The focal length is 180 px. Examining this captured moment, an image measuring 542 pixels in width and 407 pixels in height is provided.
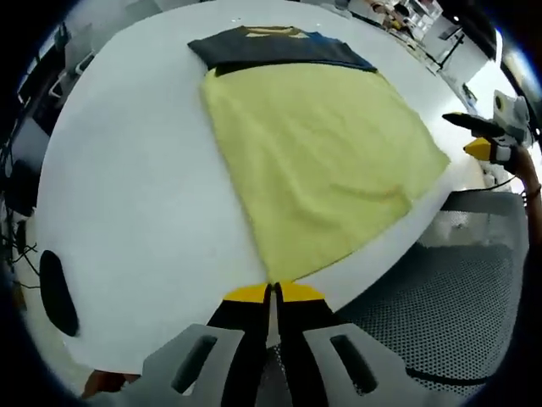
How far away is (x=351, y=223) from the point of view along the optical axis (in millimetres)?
149

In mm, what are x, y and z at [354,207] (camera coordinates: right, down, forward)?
(73, 3, 154)

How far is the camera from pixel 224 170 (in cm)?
14.4

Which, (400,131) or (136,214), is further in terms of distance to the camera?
(400,131)

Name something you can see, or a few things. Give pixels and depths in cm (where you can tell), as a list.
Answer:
- white counter (127, 195): 12.2 cm
- perforated grey floor (440, 314)
- dark shirt (271, 49): 20.5 cm

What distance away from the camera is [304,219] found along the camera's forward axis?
143 millimetres

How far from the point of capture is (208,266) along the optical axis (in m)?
0.121

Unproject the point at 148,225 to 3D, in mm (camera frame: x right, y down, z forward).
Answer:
(-104, 17, 120)

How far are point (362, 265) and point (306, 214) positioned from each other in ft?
0.231

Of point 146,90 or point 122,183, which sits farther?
point 146,90

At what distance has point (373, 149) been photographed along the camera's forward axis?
180mm

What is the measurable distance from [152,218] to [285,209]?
0.111 metres

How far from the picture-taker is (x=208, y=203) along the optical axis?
0.440 ft

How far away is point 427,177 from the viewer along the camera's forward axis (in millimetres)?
192

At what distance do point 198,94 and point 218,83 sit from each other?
0.091ft

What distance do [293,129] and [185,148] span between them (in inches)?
4.15

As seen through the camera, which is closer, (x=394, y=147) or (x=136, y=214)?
(x=136, y=214)

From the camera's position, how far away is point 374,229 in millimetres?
152
